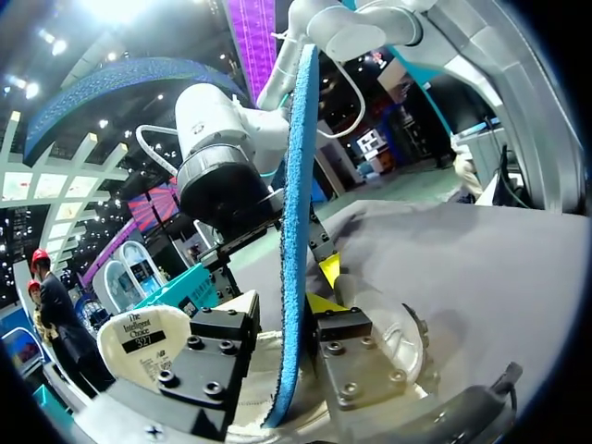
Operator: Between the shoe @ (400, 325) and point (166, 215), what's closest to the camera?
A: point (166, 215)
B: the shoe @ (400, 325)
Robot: B
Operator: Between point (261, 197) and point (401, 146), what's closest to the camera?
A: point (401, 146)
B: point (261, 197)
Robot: B
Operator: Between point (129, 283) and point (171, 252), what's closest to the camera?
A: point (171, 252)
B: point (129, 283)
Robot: B
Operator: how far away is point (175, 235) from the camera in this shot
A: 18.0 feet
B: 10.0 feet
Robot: A
